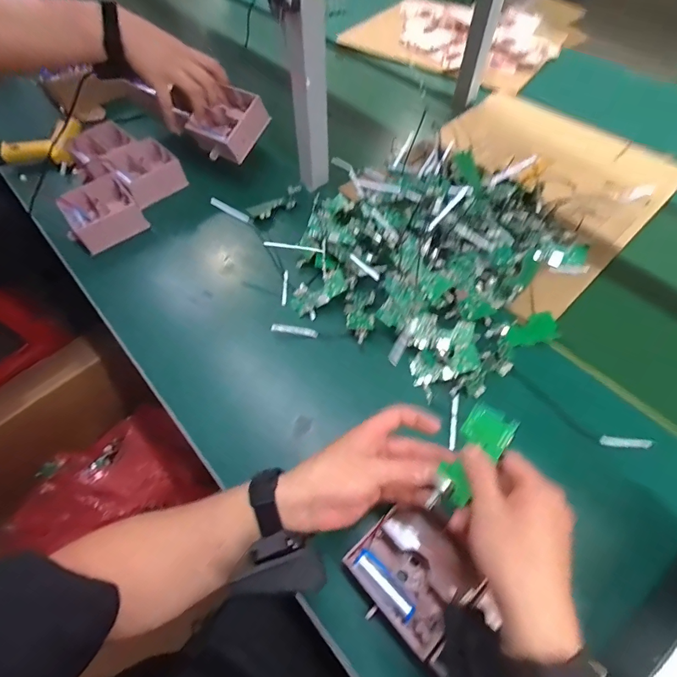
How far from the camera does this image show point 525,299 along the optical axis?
565 mm

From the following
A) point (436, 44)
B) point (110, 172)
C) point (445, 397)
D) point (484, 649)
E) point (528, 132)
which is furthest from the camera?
point (436, 44)

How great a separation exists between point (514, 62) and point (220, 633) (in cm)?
125.0

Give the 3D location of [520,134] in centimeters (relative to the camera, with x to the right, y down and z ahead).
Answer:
(36.2, -40.6, 76.9)

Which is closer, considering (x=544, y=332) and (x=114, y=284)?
(x=544, y=332)

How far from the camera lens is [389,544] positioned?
1.312 feet

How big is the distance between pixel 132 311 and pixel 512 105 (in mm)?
887

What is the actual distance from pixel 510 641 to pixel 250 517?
0.209m

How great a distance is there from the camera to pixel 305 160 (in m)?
0.654

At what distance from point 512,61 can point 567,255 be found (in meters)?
0.623

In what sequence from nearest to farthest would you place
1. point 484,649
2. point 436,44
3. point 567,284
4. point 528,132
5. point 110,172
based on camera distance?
point 484,649, point 567,284, point 110,172, point 528,132, point 436,44

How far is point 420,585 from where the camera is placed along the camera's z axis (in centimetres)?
37.4

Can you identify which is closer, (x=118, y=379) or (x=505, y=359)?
(x=505, y=359)

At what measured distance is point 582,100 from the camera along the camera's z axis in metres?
1.299

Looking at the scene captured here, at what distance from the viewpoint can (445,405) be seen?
480 millimetres

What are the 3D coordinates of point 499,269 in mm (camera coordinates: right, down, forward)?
(224, -96, 537)

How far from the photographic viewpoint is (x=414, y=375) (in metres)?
0.504

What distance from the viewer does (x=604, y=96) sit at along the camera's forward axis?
49.26 inches

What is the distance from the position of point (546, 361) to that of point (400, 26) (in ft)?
3.286

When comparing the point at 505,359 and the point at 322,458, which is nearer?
the point at 322,458

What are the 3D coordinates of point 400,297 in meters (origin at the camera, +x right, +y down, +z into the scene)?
(0.083, -0.054, 0.513)

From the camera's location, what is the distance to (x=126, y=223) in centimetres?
62.4

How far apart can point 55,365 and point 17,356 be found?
0.306 metres
